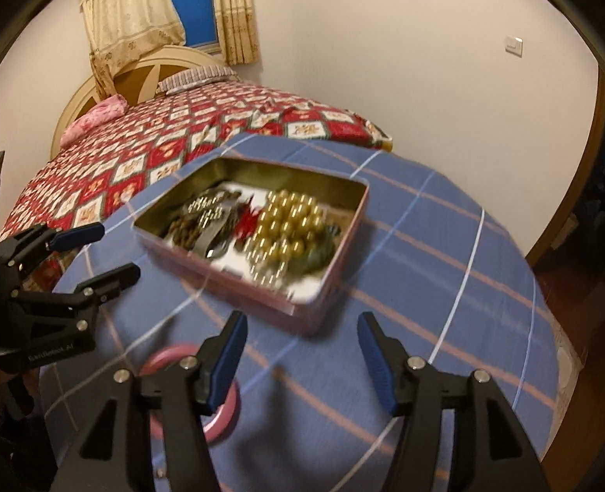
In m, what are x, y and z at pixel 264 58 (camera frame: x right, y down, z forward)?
(-0.352, -1.811, 1.744)

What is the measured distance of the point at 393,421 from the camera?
11.6 centimetres

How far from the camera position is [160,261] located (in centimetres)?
19.6

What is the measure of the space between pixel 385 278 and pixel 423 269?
4.1 centimetres

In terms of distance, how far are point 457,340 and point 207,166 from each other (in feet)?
1.06

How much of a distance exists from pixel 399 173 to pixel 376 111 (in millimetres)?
1380

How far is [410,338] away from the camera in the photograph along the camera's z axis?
0.16 meters

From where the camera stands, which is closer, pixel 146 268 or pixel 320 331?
pixel 320 331

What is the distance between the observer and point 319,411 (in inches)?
4.95

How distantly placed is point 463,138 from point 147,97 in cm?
233.1

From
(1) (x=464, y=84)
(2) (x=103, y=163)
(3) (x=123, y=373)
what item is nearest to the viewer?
(3) (x=123, y=373)

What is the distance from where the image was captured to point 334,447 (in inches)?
4.24

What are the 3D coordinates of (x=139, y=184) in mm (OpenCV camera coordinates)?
(-297, -116, 351)

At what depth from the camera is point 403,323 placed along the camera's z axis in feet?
0.55

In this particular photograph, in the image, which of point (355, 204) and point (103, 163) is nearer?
point (355, 204)

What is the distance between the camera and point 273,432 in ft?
0.38

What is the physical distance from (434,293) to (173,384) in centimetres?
20.1

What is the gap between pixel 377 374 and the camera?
0.08 metres

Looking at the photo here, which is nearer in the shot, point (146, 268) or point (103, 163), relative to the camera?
point (146, 268)

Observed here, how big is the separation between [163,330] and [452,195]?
1.211 feet

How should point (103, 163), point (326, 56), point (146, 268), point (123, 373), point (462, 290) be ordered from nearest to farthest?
1. point (123, 373)
2. point (462, 290)
3. point (146, 268)
4. point (103, 163)
5. point (326, 56)

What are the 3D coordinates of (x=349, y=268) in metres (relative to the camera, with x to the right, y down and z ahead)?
(0.041, 0.020, 0.207)

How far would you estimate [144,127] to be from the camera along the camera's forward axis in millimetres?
670
